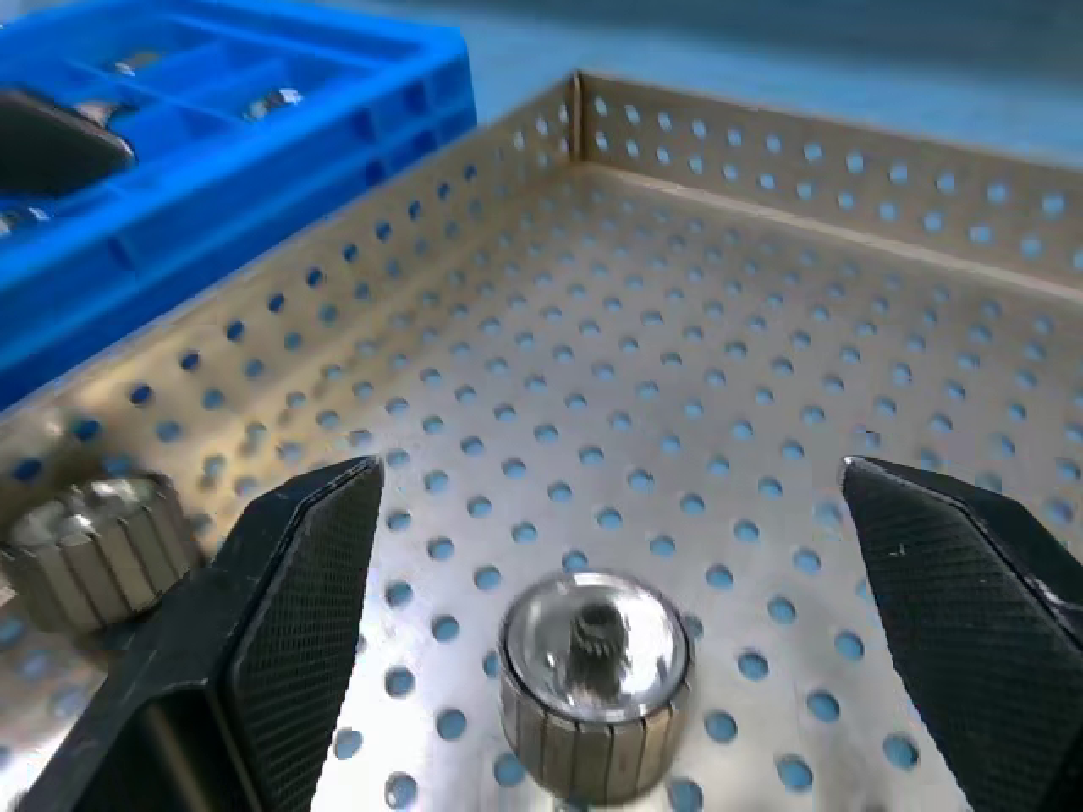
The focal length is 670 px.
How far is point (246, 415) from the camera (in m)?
0.209
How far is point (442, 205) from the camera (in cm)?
24.6
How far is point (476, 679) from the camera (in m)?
0.147
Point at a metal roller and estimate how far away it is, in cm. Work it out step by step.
Location: (596, 650)
Endpoints: (501, 687), (689, 687)
Span in pixels = 689 - 501 = 188 px
Actual span ~ 3.4 cm
Distance = focal length * actual span / span in pixels = 670 * 3.4 / 188 = 12.1 cm
